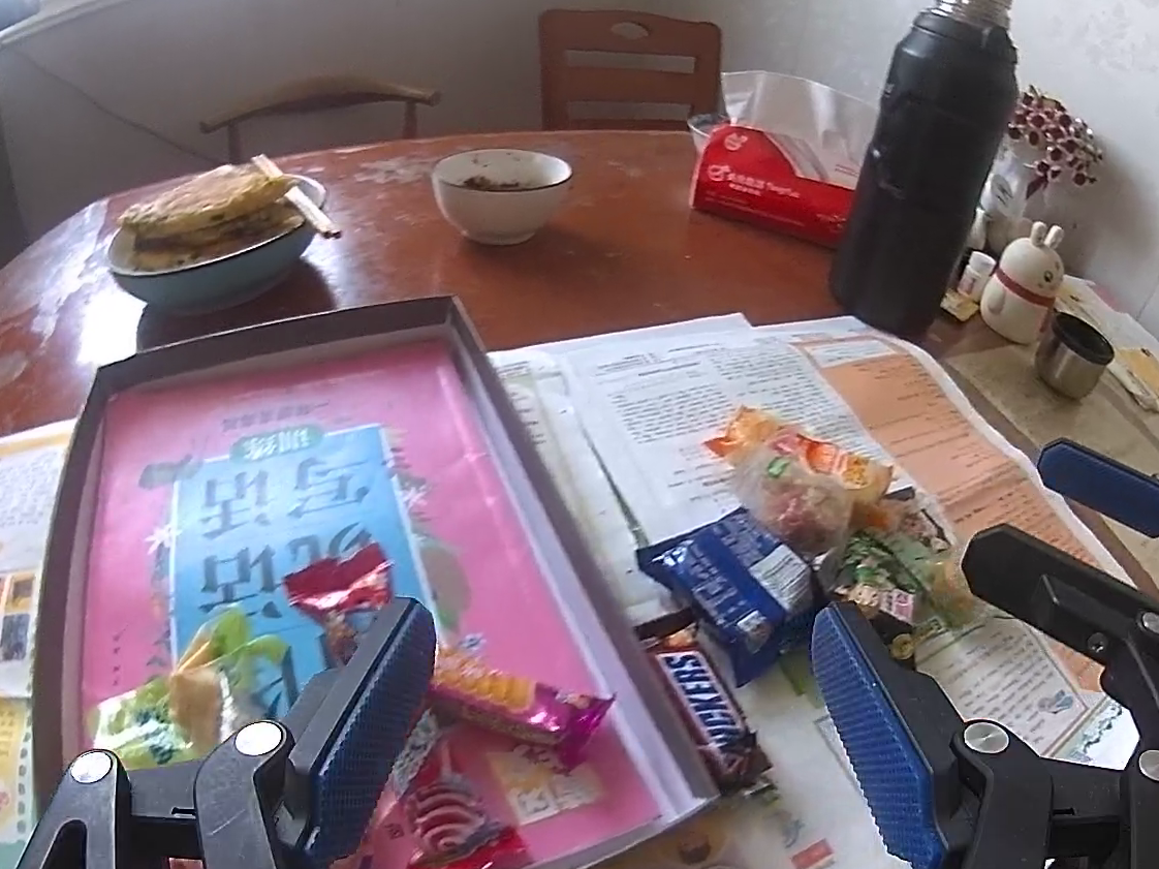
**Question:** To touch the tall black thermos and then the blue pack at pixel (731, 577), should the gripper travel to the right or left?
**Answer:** left

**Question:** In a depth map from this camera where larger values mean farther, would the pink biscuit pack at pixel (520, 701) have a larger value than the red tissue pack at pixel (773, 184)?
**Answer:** no

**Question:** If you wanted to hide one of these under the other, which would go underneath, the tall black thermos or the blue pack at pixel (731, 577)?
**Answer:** the blue pack

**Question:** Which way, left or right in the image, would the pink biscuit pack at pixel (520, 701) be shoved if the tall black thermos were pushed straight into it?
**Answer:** left

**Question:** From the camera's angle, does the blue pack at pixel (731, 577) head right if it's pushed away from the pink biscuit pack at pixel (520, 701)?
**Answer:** yes

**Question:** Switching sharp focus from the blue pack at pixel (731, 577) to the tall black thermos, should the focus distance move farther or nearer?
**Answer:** farther

